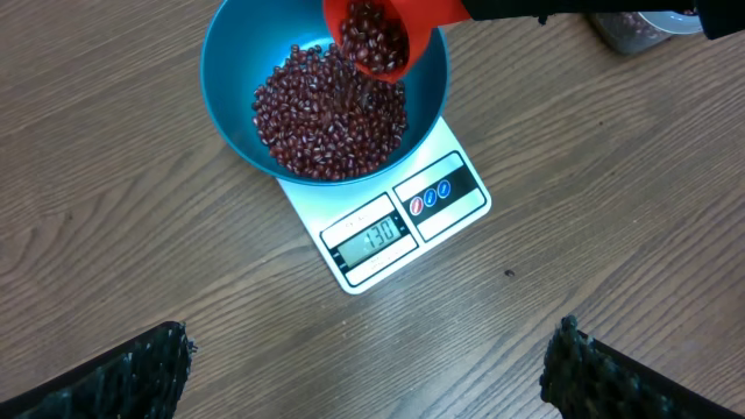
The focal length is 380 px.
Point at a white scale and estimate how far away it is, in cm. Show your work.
Location: (378, 220)
Edges: (314, 240), (464, 152)
Span in the image = sqrt((464 - 314)**2 + (240 - 152)**2) = 174 px
Physical span ~ 15.0 cm
Distance from the camera = focal length * physical span / span in the image = 380 * 15.0 / 174 = 32.8 cm
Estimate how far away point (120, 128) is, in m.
0.343
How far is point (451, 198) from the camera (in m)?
0.331
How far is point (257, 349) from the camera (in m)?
0.320
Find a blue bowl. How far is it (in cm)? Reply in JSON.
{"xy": [254, 29], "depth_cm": 28.7}
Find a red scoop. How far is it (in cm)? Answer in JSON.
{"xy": [420, 18], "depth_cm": 18.4}
